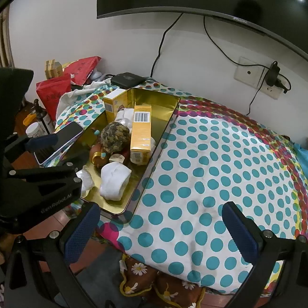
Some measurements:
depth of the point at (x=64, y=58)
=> Approx. 26.3 in.
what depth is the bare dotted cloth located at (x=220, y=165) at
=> Approx. 12.0 in.
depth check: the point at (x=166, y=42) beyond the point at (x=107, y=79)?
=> Nope.
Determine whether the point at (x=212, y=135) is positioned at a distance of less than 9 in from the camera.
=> Nope.
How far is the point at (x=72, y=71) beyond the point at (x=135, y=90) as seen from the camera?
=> Approx. 5.2 in.
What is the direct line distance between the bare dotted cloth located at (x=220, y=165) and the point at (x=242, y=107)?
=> Approx. 11.7 in.
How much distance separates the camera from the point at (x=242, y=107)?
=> Approx. 17.5 in.
